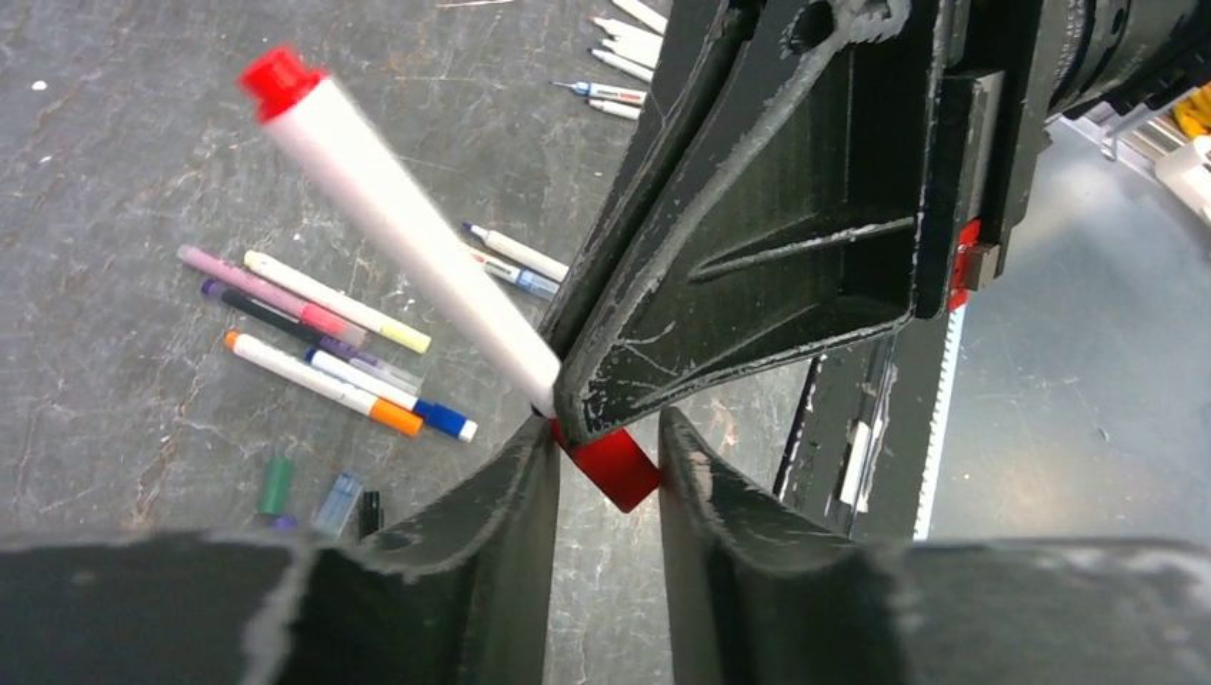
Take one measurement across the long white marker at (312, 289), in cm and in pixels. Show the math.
Physical span ≈ 12.5 cm
Opposite edges: (244, 255), (428, 347)
Span in the image = √((428 - 244)² + (347 - 255)²) = 206 px
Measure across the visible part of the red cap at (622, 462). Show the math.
Physical span ≈ 1.1 cm
Opposite edges: (596, 484), (639, 448)
Span in the image = √((639 - 596)² + (484 - 448)²) = 56 px
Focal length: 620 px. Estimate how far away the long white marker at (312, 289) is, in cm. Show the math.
Depth = focal length × physical span / span in the image = 620 × 12.5 / 206 = 37.6 cm
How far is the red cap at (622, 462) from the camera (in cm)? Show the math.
Depth = focal length × physical span / span in the image = 620 × 1.1 / 56 = 12.2 cm
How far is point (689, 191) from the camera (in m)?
0.108
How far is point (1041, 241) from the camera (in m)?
0.655
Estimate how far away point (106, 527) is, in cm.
31.5
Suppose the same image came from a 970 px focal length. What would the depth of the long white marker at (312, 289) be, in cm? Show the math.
Depth = focal length × physical span / span in the image = 970 × 12.5 / 206 = 58.9 cm
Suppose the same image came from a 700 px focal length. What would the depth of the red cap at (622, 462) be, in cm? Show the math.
Depth = focal length × physical span / span in the image = 700 × 1.1 / 56 = 13.8 cm
